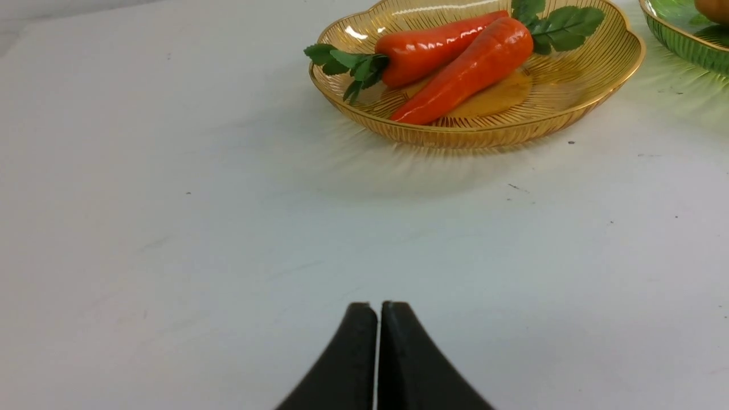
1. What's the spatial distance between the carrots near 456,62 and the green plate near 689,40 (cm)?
16
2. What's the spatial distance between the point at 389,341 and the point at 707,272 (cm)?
25
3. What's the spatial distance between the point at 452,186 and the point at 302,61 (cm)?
24
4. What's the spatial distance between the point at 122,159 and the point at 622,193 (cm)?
37
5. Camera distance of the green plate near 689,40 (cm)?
37
